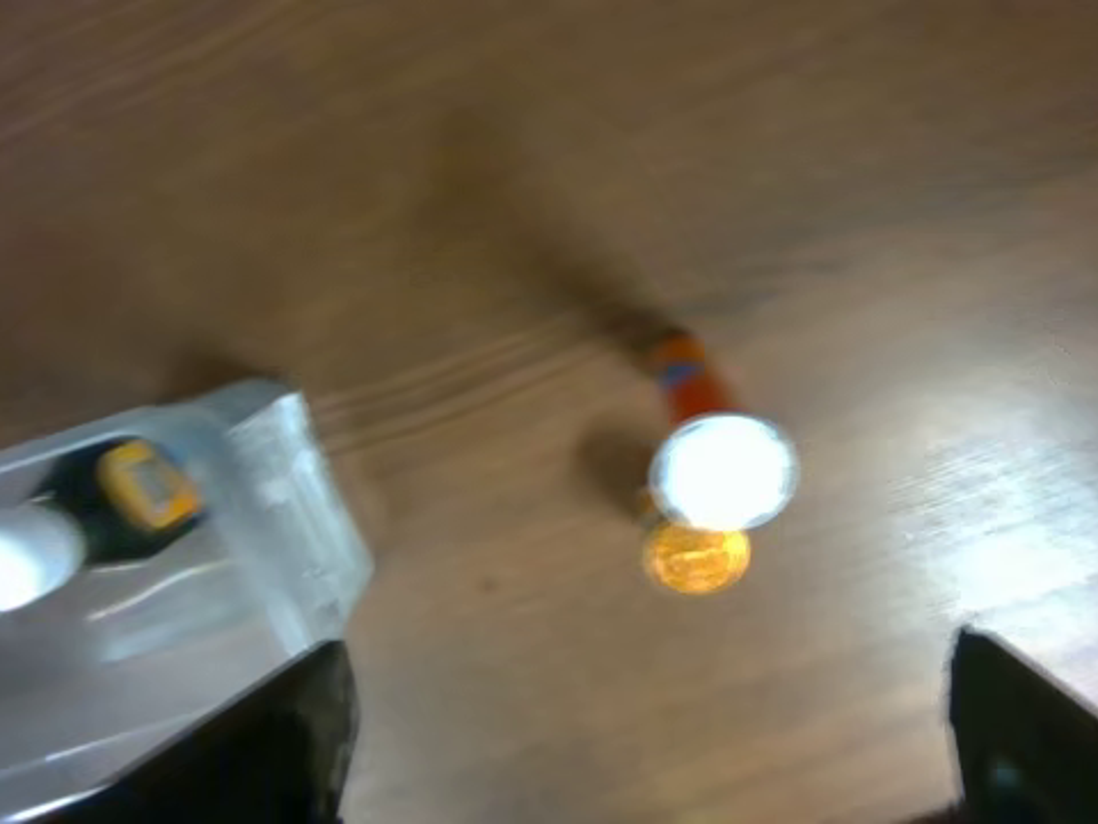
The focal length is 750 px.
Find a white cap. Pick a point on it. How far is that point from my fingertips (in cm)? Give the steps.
Where the fingertips would meet: pixel (623, 682), depth ≈ 9.5 cm
White cap: pixel (726, 465), depth ≈ 20.5 cm
Forward = object depth - fingertip depth = 20.5 - 9.5 = 11.0 cm
Right of the fingertips ≈ 2.8 cm
Down from the fingertips ≈ -1.9 cm
Distance = √(forward² + right² + down²) = √(11.0² + 2.8² + (-1.9)²) = 11.5 cm
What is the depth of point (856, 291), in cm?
32.8
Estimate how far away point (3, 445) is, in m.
0.341
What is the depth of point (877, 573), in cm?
36.9
